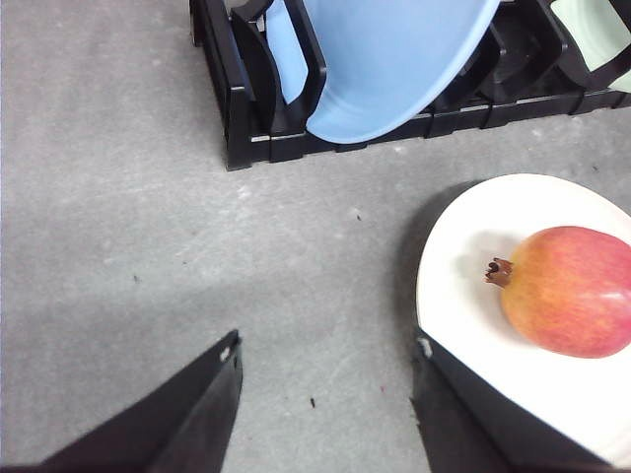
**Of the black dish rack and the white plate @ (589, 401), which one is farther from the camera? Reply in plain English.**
Comparing the black dish rack and the white plate @ (589, 401), the more distant object is the black dish rack.

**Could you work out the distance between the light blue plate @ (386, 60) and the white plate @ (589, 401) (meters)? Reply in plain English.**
A straight line from the light blue plate @ (386, 60) to the white plate @ (589, 401) would be 0.254 meters long.

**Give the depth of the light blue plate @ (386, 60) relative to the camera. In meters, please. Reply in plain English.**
From the viewpoint of this photo, the light blue plate @ (386, 60) is 0.273 meters away.

